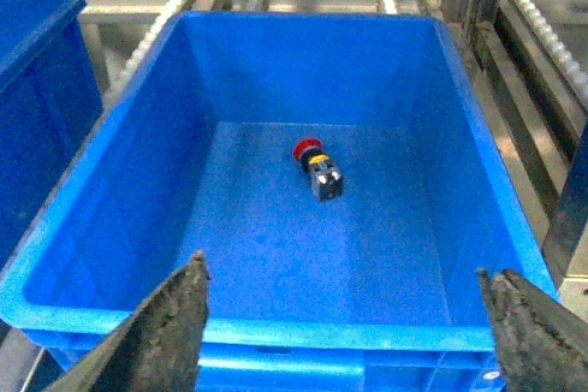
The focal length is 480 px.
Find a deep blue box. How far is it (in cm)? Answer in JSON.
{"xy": [384, 358], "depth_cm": 26.6}
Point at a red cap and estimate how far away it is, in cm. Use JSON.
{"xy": [312, 142], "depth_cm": 62.7}
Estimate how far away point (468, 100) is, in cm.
45.1
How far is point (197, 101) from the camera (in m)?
0.668
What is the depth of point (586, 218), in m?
0.387
